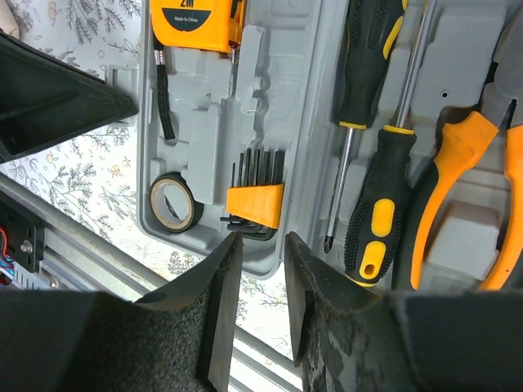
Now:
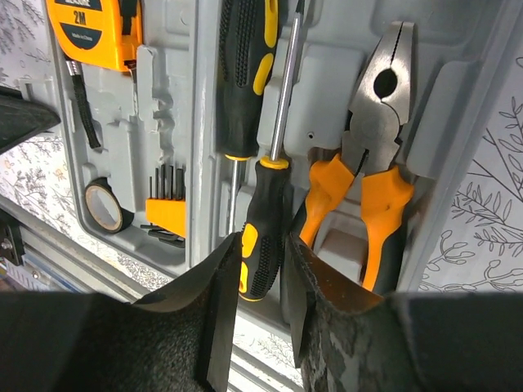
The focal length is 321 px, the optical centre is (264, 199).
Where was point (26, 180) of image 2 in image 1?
[69, 176]
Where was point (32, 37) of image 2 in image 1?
[122, 27]
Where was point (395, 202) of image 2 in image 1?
out of view
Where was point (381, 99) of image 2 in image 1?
out of view
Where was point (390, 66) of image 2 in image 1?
out of view
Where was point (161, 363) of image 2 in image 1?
on the gripper
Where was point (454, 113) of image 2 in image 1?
out of view
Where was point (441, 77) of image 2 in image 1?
out of view
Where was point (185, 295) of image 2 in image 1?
on the gripper
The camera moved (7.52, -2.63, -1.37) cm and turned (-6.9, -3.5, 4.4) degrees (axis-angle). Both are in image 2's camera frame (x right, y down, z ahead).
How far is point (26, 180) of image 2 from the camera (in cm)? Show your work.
Match in image 1: (69, 176)
Lens distortion: small
Corrected for the turn = (69, 176) rotated by (6.9, 3.5, -4.4) degrees = (90, 152)
Shift in x = 90 - 26 = 64 px
Pixels from centre = 90 - 264 = -174 px
Depth = (focal length * move right - pixels from centre * move ahead) / shift = (321 * 7.52 - (-174) * (-1.37)) / 64 = (2413.92 - 238.38) / 64 = 2175.54 / 64 = 34.0 cm
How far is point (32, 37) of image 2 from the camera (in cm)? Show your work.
Match in image 1: (122, 27)
Lens distortion: small
Corrected for the turn = (122, 27) rotated by (6.9, 3.5, -4.4) degrees = (121, -9)
Shift in x = 121 - 32 = 89 px
Pixels from centre = 121 - 264 = -143 px
Depth = (focal length * move right - pixels from centre * move ahead) / shift = (321 * 7.52 - (-143) * (-1.37)) / 89 = (2413.92 - 195.91) / 89 = 2218.01 / 89 = 24.9 cm
